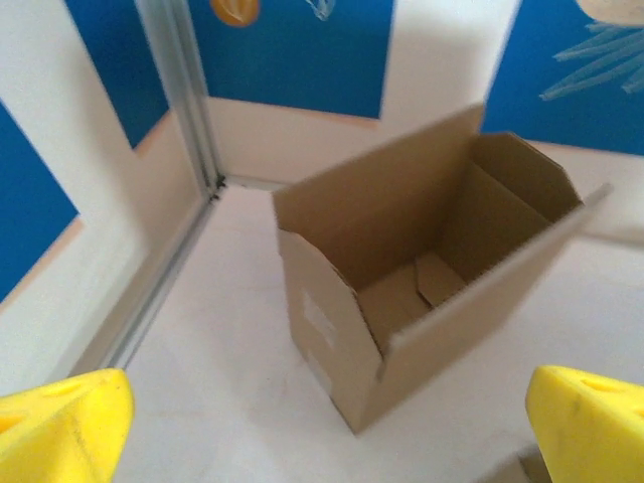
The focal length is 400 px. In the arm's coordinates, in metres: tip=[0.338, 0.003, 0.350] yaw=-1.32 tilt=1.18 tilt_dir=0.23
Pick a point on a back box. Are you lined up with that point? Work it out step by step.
Back box: at (331, 331)
Spot straight below the gripper: below the image
Gap right in the image: about 0.009 m
Gap up in the image: about 0.116 m
Image right, in the arm's axes = (cos(yaw), sin(yaw)) = (cos(-1.32), sin(-1.32)) = (0.248, -0.969)
Image up, in the arm's axes = (-sin(yaw), cos(yaw)) = (0.969, 0.248)
Move = gap right * image right + gap up * image up = 0.009 * (0.248, -0.969) + 0.116 * (0.969, 0.248) = (0.115, 0.020) m
Target = tip + move = (0.338, 0.003) + (0.115, 0.020) = (0.453, 0.023) m
Length of the move = sqrt(0.115^2 + 0.020^2) = 0.117 m
Lined up (within 0.02 m)? 0.117 >= 0.02, so no
